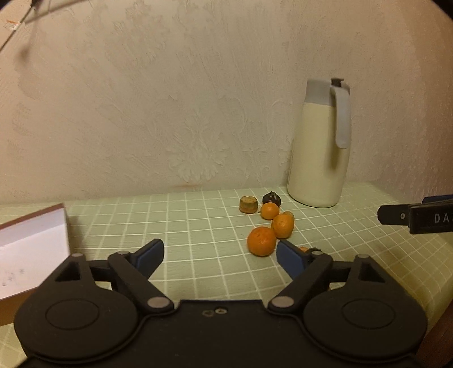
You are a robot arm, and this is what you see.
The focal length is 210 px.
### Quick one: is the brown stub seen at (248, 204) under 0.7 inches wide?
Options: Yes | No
No

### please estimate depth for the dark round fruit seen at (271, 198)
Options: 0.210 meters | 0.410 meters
0.410 meters

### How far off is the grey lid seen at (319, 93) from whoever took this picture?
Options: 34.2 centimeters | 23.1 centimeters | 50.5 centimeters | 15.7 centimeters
34.2 centimeters

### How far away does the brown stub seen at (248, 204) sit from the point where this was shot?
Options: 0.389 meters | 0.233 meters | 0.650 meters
0.389 meters

